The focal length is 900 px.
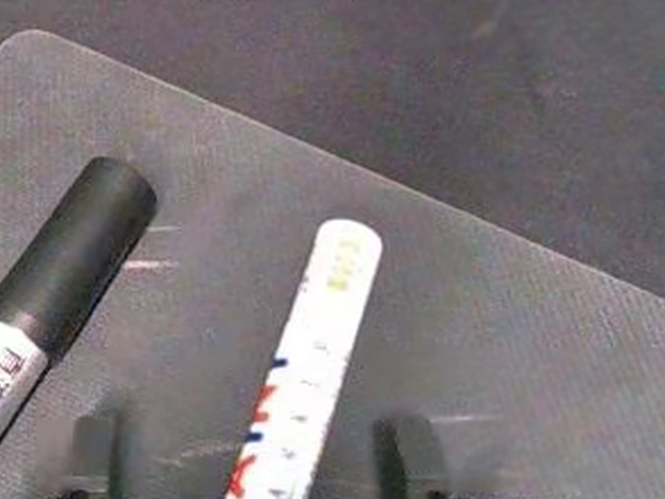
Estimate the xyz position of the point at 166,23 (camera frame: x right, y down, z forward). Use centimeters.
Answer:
(-4.6, -6.3, 24.3)

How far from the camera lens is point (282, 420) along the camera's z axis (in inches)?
7.14

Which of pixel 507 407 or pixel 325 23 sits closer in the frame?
pixel 507 407

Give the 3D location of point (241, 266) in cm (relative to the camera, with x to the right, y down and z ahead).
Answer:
(-2.1, 0.4, 20.9)

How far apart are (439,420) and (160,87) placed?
10.9 cm

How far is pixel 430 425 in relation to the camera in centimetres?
19.6

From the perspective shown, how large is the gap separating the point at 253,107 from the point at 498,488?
0.109 meters

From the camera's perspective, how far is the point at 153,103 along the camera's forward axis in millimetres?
228

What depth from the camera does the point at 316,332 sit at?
0.191 metres

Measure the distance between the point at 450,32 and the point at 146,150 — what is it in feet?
0.311

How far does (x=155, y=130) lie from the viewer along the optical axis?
0.224 meters

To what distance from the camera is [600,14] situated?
0.267 metres

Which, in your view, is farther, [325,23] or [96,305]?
[325,23]

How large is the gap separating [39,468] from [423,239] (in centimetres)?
10.2

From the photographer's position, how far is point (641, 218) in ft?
0.770

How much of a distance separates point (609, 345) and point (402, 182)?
0.199 feet

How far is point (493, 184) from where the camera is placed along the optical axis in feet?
0.763

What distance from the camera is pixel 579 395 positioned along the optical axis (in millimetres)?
207

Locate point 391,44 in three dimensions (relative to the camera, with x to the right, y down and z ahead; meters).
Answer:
(0.016, -0.058, 0.250)

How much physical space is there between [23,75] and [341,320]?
108 millimetres
